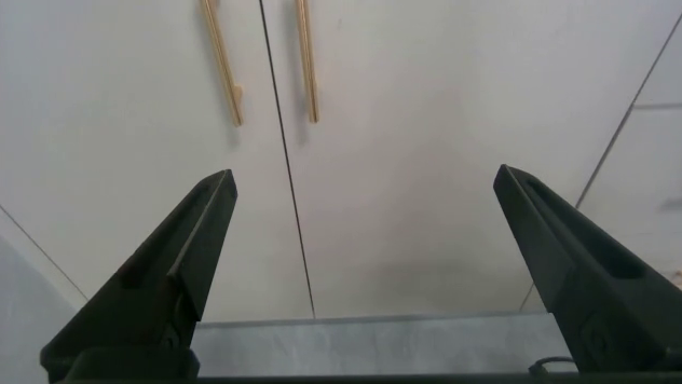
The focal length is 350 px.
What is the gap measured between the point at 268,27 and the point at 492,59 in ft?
0.695

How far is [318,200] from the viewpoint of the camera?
0.467 metres

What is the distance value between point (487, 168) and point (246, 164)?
0.964 ft

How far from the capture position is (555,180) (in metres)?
0.454

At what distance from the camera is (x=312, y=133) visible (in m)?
0.392

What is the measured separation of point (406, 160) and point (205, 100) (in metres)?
0.232

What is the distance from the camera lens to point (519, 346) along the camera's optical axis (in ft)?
2.503

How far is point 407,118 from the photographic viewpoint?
38.1 centimetres

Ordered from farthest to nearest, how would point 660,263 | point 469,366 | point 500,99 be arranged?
point 469,366
point 660,263
point 500,99

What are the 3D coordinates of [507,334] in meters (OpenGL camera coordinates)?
(0.372, -0.320, -0.783)

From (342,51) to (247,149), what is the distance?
0.157m

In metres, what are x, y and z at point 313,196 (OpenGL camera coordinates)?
(-0.037, -0.006, -0.464)

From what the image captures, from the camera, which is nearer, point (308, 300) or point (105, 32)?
point (105, 32)

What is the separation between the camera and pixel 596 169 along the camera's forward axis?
443mm

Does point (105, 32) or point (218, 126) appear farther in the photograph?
point (218, 126)

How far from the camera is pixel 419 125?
0.389 metres

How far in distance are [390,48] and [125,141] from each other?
30.5 cm

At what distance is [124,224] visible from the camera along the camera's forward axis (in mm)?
496

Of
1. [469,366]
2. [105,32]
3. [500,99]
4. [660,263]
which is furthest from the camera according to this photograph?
[469,366]

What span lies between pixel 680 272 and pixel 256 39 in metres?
0.798

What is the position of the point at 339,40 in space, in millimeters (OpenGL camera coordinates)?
(-2, 138, -320)

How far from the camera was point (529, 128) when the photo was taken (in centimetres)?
39.6

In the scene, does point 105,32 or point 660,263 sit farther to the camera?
point 660,263
